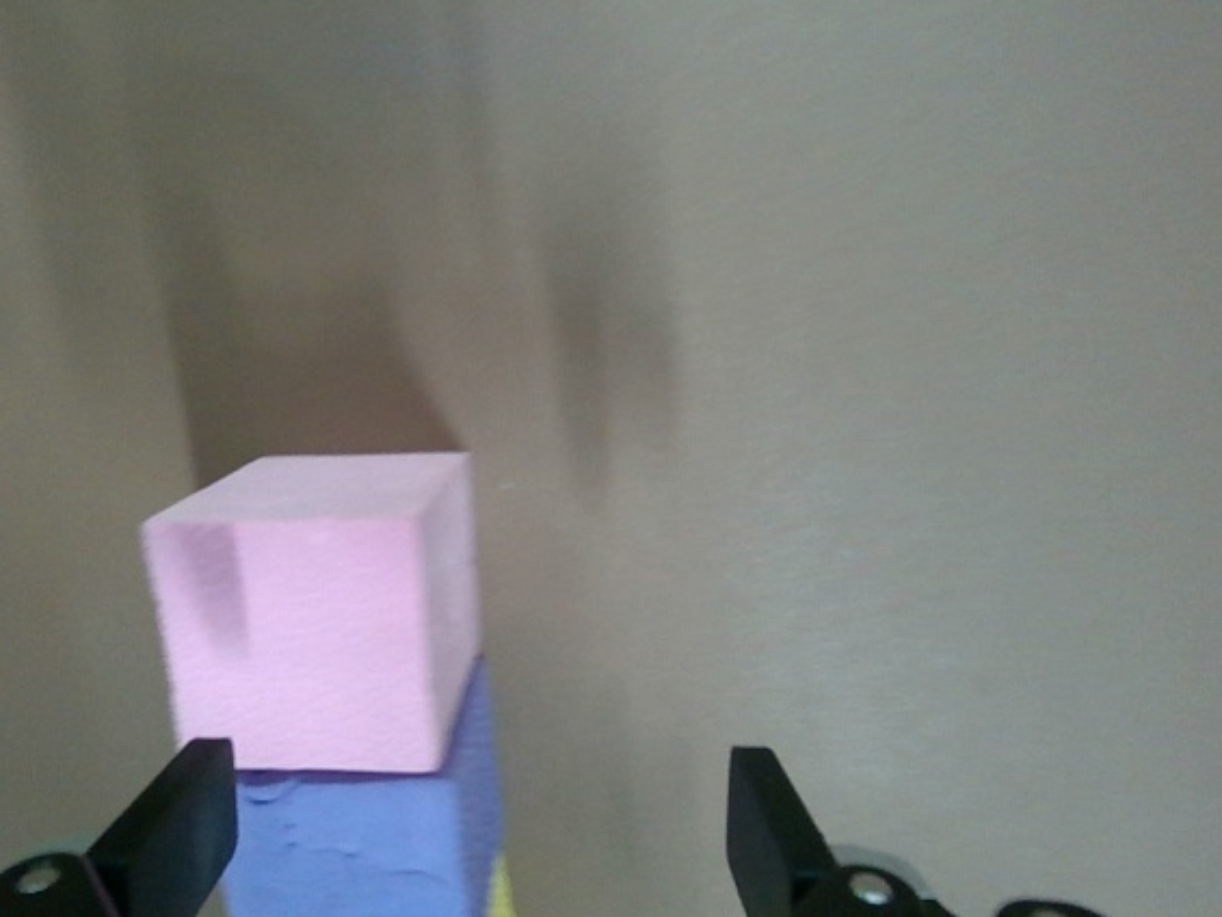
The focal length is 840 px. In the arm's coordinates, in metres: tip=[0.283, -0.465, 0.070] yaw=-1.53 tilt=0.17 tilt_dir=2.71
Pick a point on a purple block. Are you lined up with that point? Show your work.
Purple block: pixel (370, 874)
Going straight down, the gripper lands at: (523, 620)
Gap right in the picture: about -0.033 m
Gap up in the picture: about -0.042 m
Picture right, in the arm's axes = (cos(yaw), sin(yaw)) = (cos(-1.53), sin(-1.53)) = (0.041, -0.999)
Picture up, in the arm's axes = (-sin(yaw), cos(yaw)) = (0.999, 0.041)
Move = gap right * picture right + gap up * picture up = -0.033 * (0.041, -0.999) + (-0.042) * (0.999, 0.041) = (-0.043, 0.031) m
Goal = tip + move = (0.283, -0.465) + (-0.043, 0.031) = (0.240, -0.434) m
Length of the move = sqrt((-0.043)^2 + 0.031^2) = 0.053 m
Lined up (within 0.02 m)? 0.053 >= 0.02, so no
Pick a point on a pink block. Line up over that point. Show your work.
Pink block: pixel (319, 613)
Going straight down, the gripper lands at: (523, 620)
Gap right in the picture: about -0.036 m
Gap up in the picture: about 0.029 m
Picture right, in the arm's axes = (cos(yaw), sin(yaw)) = (cos(-1.53), sin(-1.53)) = (0.041, -0.999)
Picture up, in the arm's axes = (-sin(yaw), cos(yaw)) = (0.999, 0.041)
Move = gap right * picture right + gap up * picture up = -0.036 * (0.041, -0.999) + 0.029 * (0.999, 0.041) = (0.027, 0.037) m
Goal = tip + move = (0.283, -0.465) + (0.027, 0.037) = (0.310, -0.428) m
Length of the move = sqrt(0.027^2 + 0.037^2) = 0.046 m
Lined up before the move (within 0.02 m)? 0.046 >= 0.02, so no
